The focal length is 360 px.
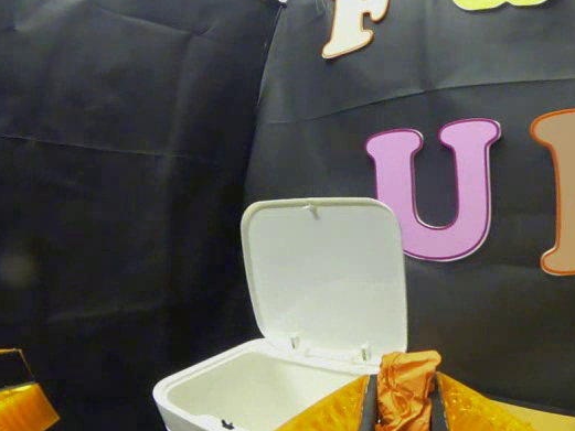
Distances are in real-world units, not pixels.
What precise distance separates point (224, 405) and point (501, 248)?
0.57 meters

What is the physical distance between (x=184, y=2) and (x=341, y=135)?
0.85 m

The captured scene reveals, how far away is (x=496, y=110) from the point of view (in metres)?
0.61

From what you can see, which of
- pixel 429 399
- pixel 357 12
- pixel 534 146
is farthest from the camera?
pixel 357 12

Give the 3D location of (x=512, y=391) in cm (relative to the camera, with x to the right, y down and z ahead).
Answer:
(44.0, 41.3, 55.5)

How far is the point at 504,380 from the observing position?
57.3cm

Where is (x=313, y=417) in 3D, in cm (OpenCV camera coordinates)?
(0.4, 7.3, 10.1)

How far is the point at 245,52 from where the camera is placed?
121.8 cm

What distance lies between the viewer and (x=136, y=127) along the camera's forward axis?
3.395 feet

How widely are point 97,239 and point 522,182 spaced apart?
112.9cm

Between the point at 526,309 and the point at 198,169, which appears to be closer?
the point at 526,309

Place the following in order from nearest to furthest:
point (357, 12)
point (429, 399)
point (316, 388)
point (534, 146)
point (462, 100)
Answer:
point (429, 399) < point (316, 388) < point (534, 146) < point (462, 100) < point (357, 12)

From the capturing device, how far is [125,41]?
954mm

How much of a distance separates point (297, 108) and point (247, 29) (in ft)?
1.66

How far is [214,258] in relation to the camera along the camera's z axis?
3.631 ft

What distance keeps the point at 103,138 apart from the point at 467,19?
1065 mm

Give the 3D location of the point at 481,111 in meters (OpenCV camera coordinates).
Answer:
(0.375, -0.250, 0.634)

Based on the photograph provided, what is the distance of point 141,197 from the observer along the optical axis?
1.02 m

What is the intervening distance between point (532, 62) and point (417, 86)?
0.28m

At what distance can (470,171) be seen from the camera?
0.65 m

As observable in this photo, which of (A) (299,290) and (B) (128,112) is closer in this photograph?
(A) (299,290)

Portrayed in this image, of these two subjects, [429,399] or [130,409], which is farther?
[130,409]

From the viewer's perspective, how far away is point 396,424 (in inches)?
4.10
